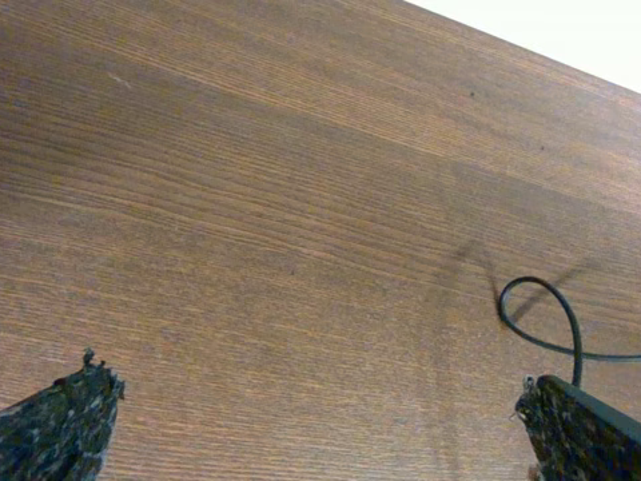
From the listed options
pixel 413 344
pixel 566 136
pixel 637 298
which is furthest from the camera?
pixel 566 136

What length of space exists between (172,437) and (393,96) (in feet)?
0.902

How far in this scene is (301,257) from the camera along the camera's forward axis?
27.2 cm

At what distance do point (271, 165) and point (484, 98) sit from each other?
0.200m

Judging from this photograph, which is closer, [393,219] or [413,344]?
[413,344]

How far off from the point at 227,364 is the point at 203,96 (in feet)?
0.568

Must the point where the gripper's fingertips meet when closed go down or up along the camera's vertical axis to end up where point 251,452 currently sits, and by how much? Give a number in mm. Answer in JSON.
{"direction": "down", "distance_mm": 78}

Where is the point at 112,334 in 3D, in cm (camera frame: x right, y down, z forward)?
(-10.9, 4.9, 22.9)

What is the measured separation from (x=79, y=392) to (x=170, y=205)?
7.46 inches

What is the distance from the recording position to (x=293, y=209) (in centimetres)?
28.1

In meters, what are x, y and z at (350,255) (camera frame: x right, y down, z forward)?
(0.020, 0.010, 0.282)

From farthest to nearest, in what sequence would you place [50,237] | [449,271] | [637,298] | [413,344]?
[637,298], [449,271], [413,344], [50,237]

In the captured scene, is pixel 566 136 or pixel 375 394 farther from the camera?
pixel 566 136

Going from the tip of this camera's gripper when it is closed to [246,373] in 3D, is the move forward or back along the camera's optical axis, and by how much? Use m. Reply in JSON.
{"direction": "forward", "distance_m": 0.146}

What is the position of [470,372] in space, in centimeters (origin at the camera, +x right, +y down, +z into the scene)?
(9.8, 8.6, 27.8)

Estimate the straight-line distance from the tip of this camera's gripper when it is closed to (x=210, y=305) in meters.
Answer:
0.165

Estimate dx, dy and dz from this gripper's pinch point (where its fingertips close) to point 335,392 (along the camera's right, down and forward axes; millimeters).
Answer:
(8, 54, 156)

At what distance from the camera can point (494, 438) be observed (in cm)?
26.8

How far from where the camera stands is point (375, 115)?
0.325 meters

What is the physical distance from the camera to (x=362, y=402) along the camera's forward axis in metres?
0.253

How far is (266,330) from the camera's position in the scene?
0.251 m

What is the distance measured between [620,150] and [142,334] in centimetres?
42.8

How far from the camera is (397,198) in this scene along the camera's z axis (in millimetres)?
306

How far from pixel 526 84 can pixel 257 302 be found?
31.3 centimetres

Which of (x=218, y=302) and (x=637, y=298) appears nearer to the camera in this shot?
(x=218, y=302)

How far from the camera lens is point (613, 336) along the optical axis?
1.052ft

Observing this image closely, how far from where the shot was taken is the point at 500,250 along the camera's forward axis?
1.040ft
